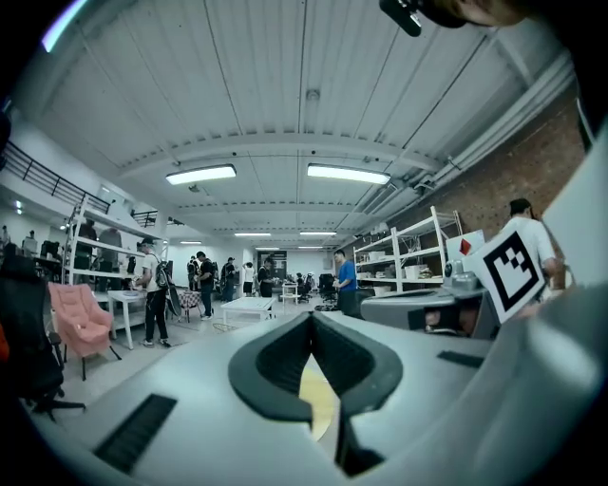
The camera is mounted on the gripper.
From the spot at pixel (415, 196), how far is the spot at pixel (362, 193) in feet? The distance is about 3.7 ft.
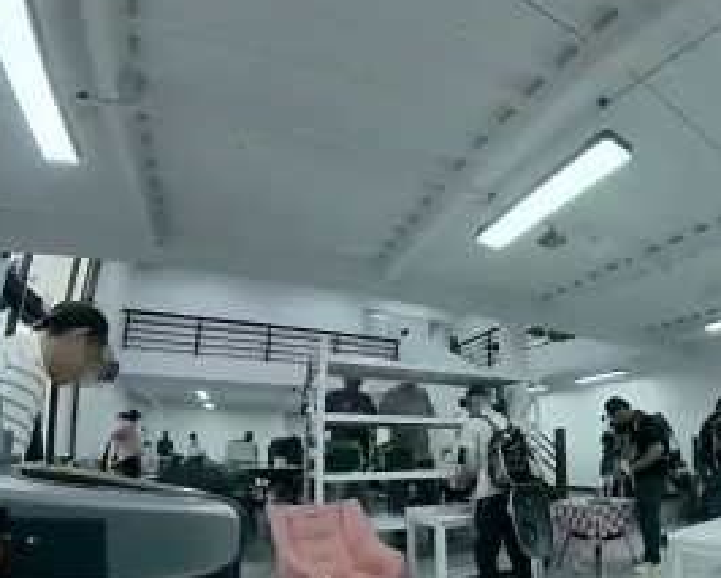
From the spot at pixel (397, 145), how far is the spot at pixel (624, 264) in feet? The distance is about 7.9 ft.
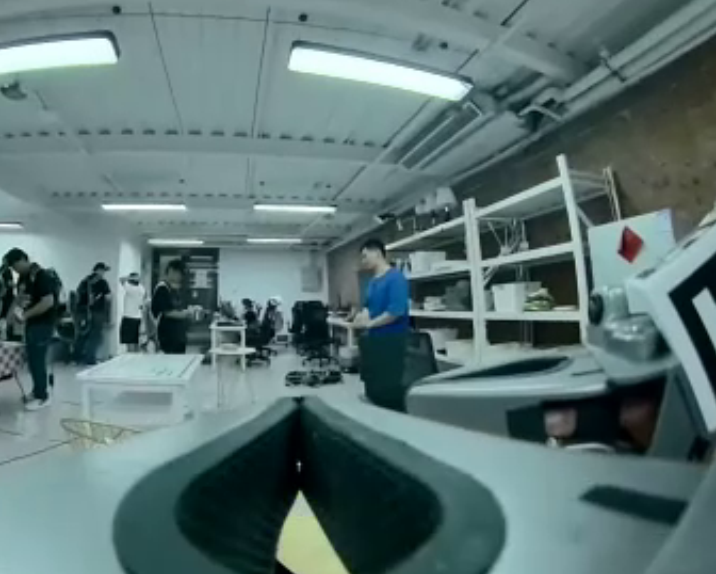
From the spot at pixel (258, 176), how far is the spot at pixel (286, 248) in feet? The distance is about 4.5 ft.
